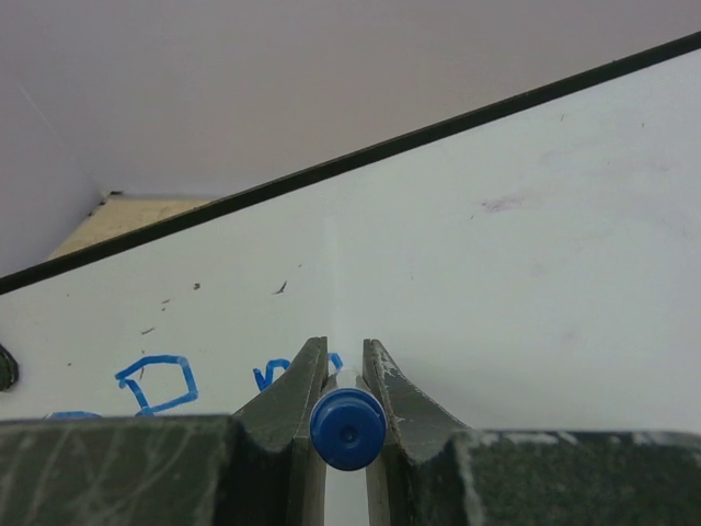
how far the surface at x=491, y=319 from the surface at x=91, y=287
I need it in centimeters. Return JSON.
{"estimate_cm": 14.7}

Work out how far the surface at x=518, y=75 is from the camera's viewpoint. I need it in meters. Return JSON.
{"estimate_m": 0.474}

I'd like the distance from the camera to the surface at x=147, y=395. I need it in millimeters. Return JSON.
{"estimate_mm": 182}

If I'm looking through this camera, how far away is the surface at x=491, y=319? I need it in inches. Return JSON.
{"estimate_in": 6.9}

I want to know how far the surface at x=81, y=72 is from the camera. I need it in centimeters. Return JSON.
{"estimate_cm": 67.9}

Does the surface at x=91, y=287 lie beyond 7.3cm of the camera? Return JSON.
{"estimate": true}

